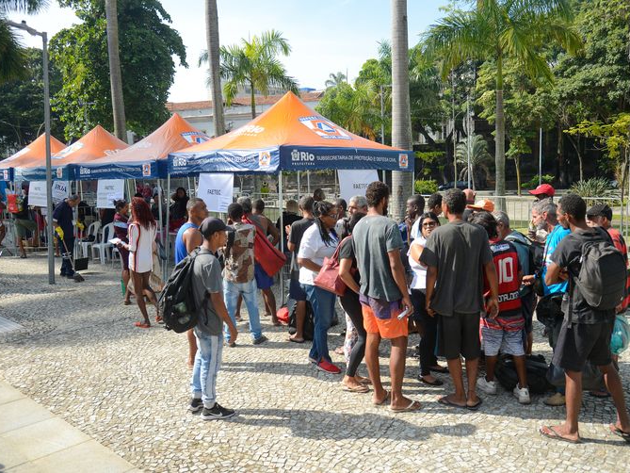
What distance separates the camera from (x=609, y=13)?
76.8ft

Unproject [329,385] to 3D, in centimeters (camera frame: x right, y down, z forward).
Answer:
(14, 145, 534)

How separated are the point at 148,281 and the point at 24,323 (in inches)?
86.2

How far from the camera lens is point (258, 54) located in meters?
27.3

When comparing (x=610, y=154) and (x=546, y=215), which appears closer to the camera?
(x=546, y=215)

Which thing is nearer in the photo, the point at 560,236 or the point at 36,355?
the point at 560,236

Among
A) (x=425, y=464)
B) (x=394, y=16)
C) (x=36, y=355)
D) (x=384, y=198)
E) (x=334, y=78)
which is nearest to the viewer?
(x=425, y=464)

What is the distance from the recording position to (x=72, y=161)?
555 inches

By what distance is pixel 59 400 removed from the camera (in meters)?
5.31

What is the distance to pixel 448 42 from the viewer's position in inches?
661

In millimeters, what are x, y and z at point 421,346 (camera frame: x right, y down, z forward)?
(1040, 1071, 5345)

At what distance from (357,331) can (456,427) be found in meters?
1.22

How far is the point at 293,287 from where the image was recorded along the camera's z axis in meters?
6.70

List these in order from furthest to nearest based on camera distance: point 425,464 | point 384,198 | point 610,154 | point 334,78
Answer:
point 334,78
point 610,154
point 384,198
point 425,464

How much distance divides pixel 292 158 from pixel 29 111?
4492 centimetres

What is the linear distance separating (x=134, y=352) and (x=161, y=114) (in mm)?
28805

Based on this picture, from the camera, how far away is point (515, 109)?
3811 centimetres

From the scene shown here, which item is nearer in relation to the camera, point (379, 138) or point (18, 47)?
point (18, 47)

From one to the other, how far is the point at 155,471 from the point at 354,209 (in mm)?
3147

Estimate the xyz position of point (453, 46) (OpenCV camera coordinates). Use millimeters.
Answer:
(4269, -5849, 16845)

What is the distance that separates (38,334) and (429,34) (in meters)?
13.9

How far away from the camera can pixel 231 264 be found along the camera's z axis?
636 centimetres

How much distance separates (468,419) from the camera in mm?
4453
